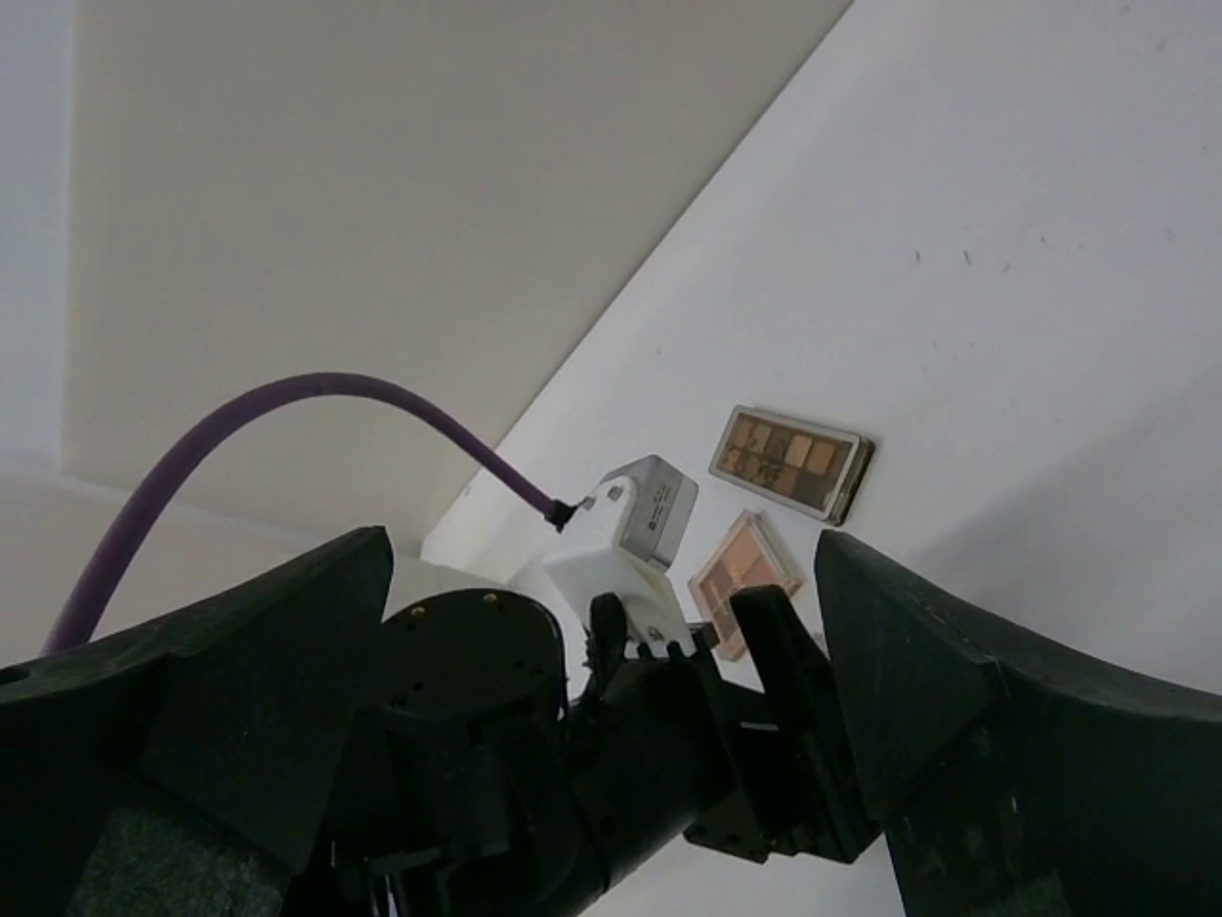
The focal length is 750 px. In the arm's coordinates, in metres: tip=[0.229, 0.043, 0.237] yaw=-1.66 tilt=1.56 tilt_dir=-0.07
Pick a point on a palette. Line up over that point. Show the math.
Palette: at (804, 467)
Where the gripper would land: (1189, 748)
Error right in the image ~ -0.129 m
Error up in the image ~ 0.193 m
Image right, in the arm's axes = (cos(yaw), sin(yaw)) = (cos(-1.66), sin(-1.66)) = (-0.089, -0.996)
Image up, in the arm's axes = (-sin(yaw), cos(yaw)) = (0.996, -0.089)
Move = error right * image right + error up * image up = -0.129 * (-0.089, -0.996) + 0.193 * (0.996, -0.089) = (0.204, 0.111) m
Goal = tip + move = (0.229, 0.043) + (0.204, 0.111) = (0.433, 0.154) m
Distance to move = sqrt(0.204**2 + 0.111**2) = 0.232 m
Lined up already (within 0.02 m)? 0.232 >= 0.02, so no
